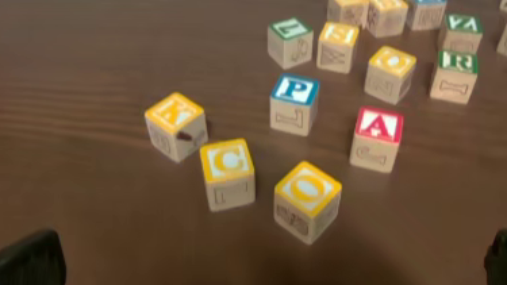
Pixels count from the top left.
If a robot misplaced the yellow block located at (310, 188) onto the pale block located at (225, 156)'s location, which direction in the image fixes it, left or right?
right
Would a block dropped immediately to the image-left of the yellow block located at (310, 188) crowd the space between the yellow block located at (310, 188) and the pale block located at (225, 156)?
yes
